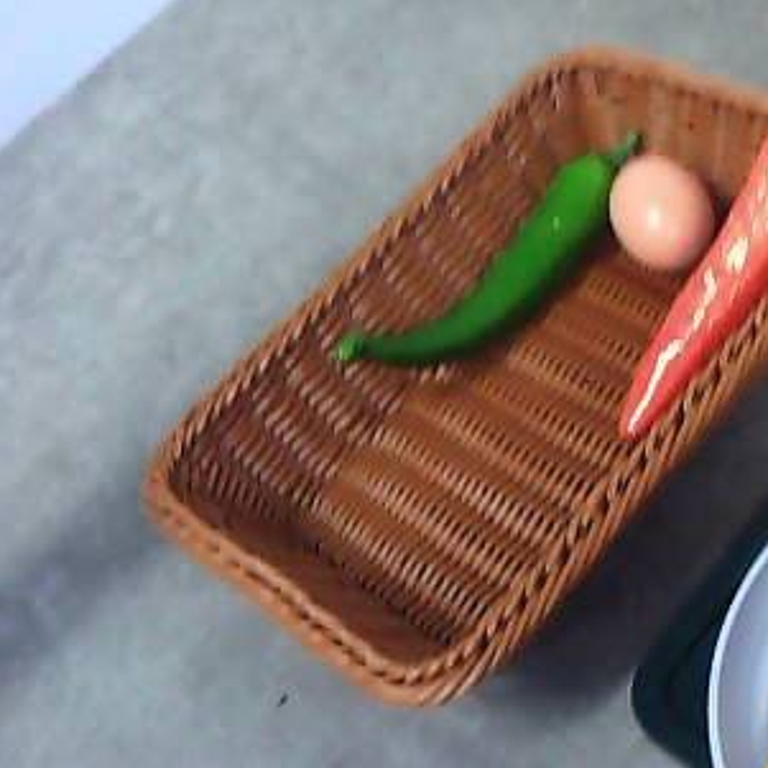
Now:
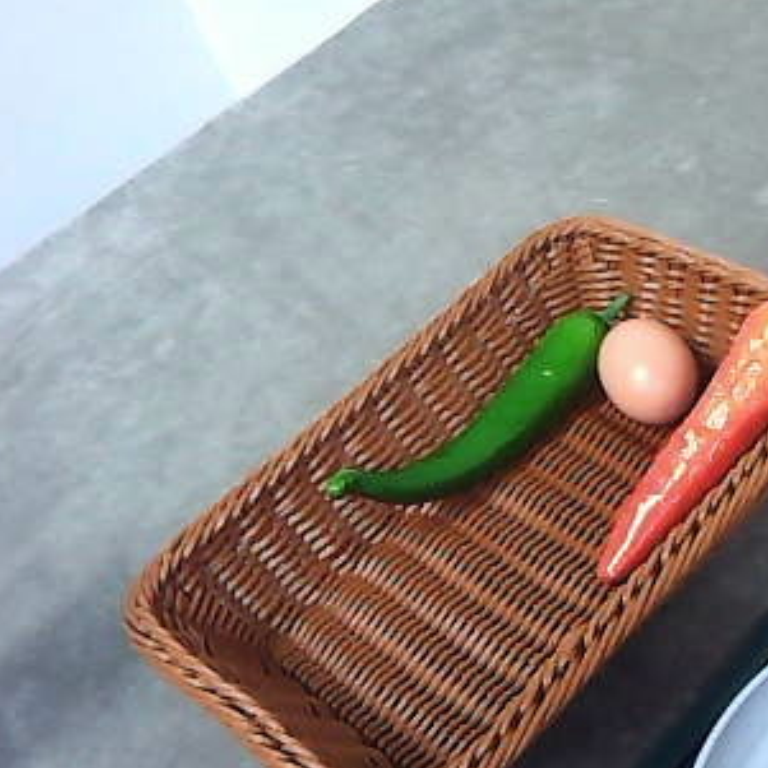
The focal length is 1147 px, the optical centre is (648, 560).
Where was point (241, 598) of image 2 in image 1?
[258, 473]
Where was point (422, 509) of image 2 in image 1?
[436, 374]
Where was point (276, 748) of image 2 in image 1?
[304, 618]
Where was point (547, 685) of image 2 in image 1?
[571, 545]
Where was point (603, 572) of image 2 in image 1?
[624, 429]
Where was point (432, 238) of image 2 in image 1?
[429, 89]
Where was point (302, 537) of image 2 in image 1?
[316, 408]
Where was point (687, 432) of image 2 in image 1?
[705, 274]
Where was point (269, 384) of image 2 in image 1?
[271, 254]
